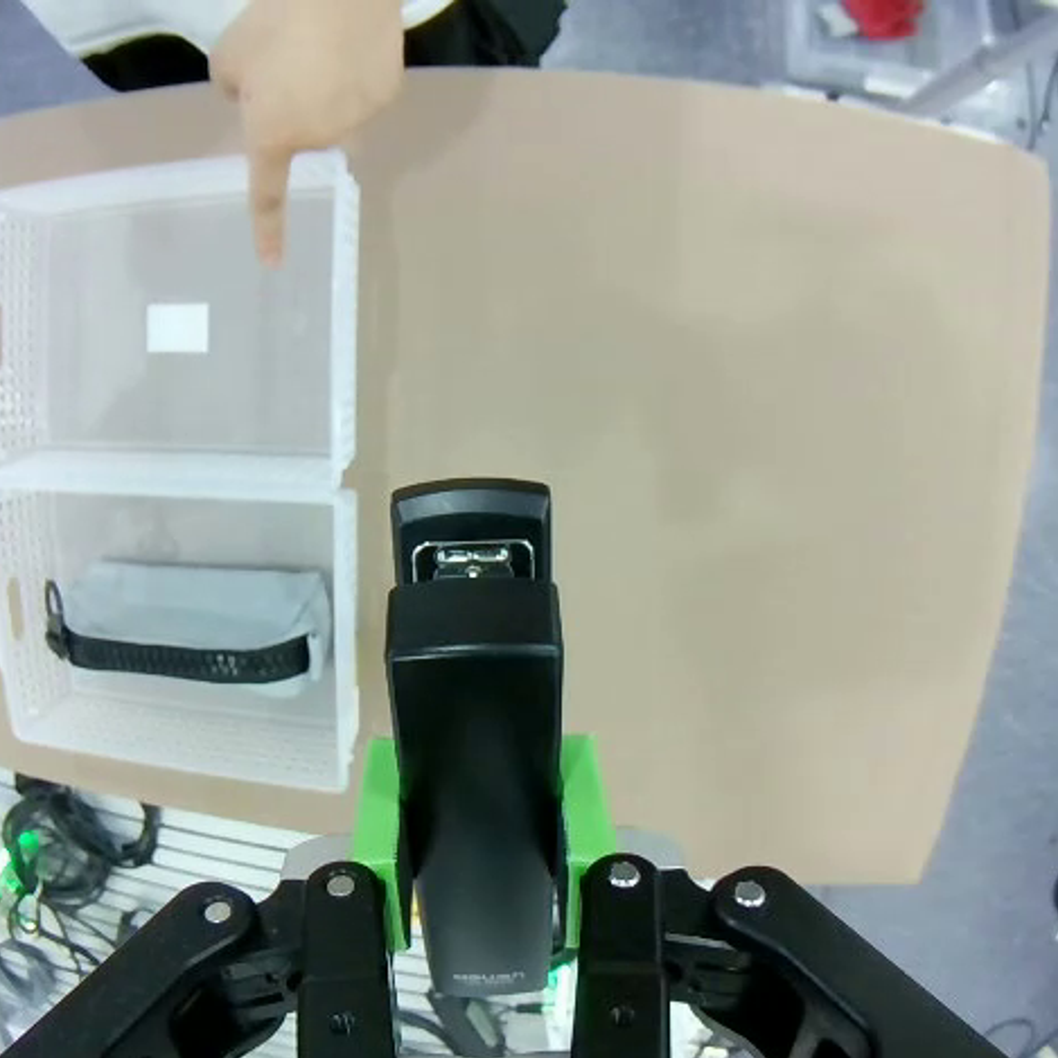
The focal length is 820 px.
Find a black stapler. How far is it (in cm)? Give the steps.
Position in the image: (472, 680)
Opposite edges: (397, 757), (560, 753)
Size in the image = √((560 − 397)² + (757 − 753)²) = 163 px
Physical size ≈ 2.4 cm
Distance = focal length × physical size / size in the image = 820 × 2.4 / 163 = 12.1 cm
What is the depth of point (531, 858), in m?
0.130
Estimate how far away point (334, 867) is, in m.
0.109
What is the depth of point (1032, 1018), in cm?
163.3
